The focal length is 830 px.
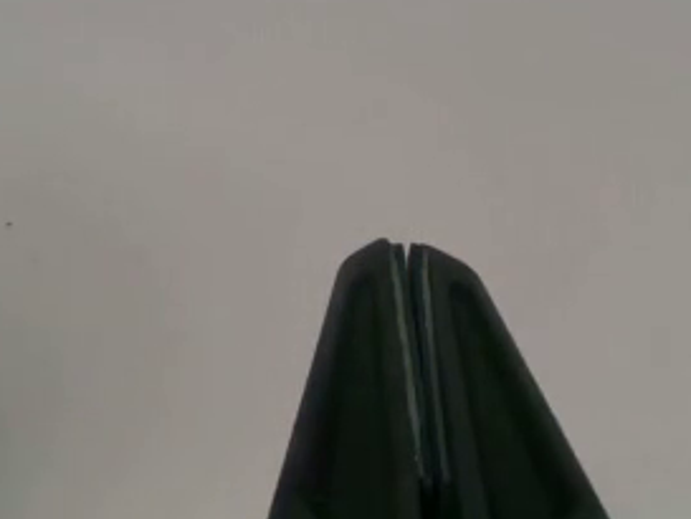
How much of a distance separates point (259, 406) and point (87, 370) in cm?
6.6

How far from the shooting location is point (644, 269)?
385 millimetres

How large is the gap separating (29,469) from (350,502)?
0.242 m

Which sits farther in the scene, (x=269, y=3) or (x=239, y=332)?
(x=269, y=3)

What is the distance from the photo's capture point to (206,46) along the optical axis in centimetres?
44.0

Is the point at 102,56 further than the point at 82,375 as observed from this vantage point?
Yes

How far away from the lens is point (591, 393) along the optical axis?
338mm

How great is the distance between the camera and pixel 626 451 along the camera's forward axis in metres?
0.323

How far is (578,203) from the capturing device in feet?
1.331

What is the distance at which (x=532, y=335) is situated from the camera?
35.2 centimetres

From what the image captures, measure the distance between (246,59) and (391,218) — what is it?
0.415 feet

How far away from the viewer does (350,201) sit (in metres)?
0.385

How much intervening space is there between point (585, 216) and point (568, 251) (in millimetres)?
27

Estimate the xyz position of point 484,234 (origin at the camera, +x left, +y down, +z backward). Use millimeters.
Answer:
(-64, -11, -384)

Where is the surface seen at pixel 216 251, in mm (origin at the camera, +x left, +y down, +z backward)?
(55, -3, -355)

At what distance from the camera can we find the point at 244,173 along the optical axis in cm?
38.7

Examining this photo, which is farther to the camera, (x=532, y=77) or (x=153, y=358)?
(x=532, y=77)

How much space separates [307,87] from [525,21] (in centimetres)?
15.3

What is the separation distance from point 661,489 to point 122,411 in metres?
0.206

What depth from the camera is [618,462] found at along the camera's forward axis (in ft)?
1.047

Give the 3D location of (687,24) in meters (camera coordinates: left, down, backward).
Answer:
(-0.213, -0.146, -0.523)
